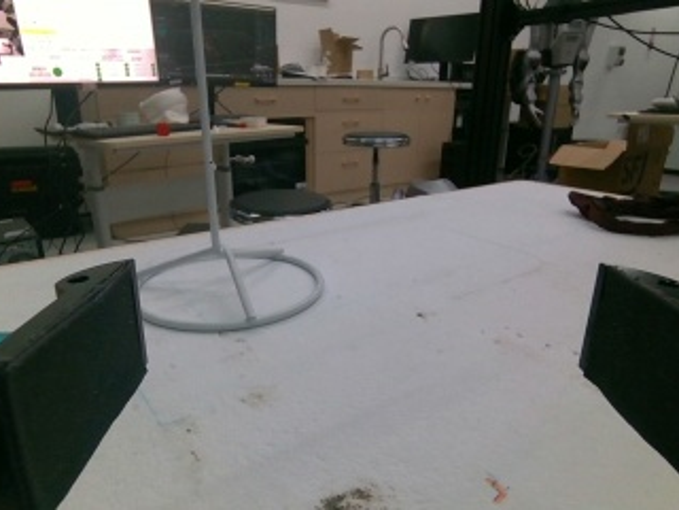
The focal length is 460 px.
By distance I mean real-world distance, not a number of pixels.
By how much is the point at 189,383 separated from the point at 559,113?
3.974 meters

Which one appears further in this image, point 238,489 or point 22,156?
point 22,156

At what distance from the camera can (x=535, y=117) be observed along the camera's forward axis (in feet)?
11.608

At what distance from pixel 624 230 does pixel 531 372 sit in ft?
1.040

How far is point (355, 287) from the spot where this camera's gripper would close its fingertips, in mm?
225

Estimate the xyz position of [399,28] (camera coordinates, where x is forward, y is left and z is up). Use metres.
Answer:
(3.529, -0.460, 1.732)

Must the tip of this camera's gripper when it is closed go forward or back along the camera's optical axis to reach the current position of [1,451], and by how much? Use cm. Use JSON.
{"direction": "back", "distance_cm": 5.9}

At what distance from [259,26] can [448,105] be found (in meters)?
1.959

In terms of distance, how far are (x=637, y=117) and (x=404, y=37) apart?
217.7 centimetres

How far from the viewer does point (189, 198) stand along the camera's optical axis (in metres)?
1.980

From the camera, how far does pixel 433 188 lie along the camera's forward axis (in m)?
2.527

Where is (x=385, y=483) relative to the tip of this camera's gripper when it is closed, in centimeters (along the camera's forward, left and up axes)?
(5.6, -1.2, -7.7)

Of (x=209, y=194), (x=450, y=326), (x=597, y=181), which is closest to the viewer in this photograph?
(x=450, y=326)

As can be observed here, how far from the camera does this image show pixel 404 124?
3.318 metres

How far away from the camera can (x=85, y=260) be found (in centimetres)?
38.1

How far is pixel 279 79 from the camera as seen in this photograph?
2.728 meters

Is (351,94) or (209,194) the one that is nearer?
(209,194)

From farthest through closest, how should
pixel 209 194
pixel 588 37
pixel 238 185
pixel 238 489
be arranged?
pixel 588 37 → pixel 238 185 → pixel 209 194 → pixel 238 489

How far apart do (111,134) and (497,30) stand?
1.221m

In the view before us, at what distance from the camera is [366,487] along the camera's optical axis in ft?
0.547

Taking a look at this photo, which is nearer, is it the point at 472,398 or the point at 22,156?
the point at 472,398

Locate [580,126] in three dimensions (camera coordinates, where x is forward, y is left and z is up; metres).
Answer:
(4.037, -2.063, 1.104)

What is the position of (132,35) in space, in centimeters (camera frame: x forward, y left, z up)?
(155.3, 72.2, 76.7)

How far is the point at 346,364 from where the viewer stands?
242mm

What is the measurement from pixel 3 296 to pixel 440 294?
1.012 feet

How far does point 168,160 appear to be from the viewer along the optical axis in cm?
210.2

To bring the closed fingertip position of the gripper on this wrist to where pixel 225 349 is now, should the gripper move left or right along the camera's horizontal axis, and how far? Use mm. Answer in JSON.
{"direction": "left", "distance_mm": 68}
